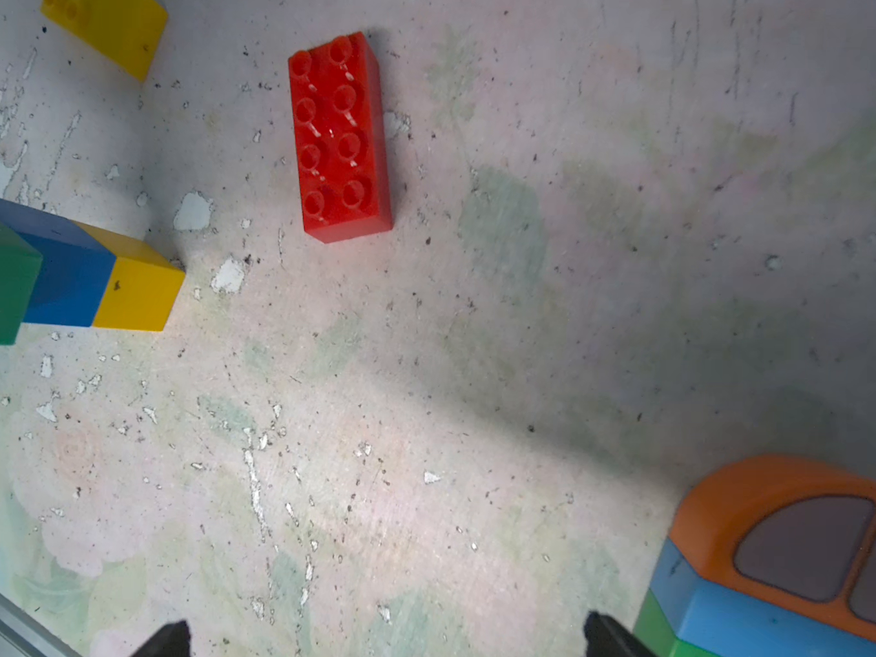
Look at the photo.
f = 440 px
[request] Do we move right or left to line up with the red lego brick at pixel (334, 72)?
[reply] left
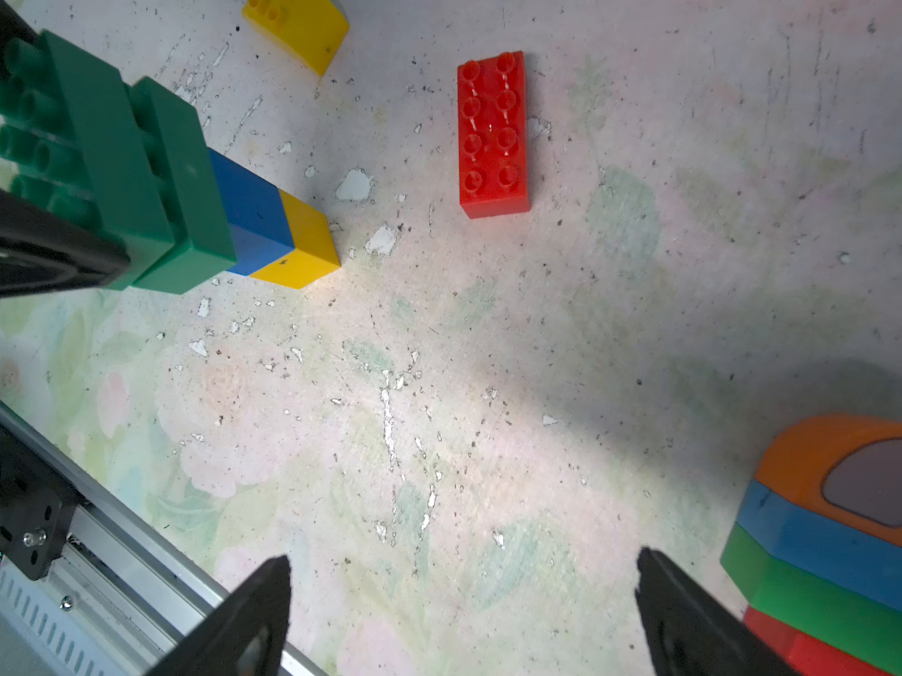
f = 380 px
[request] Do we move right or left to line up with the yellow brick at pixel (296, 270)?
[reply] left
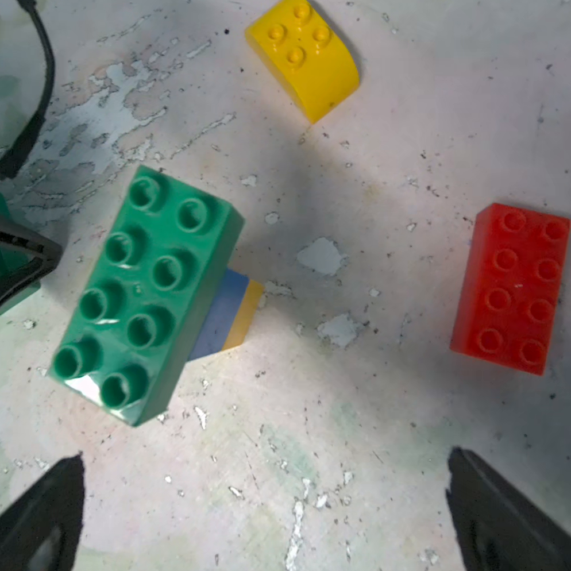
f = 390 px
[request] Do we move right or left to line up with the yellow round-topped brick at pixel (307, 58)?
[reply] right
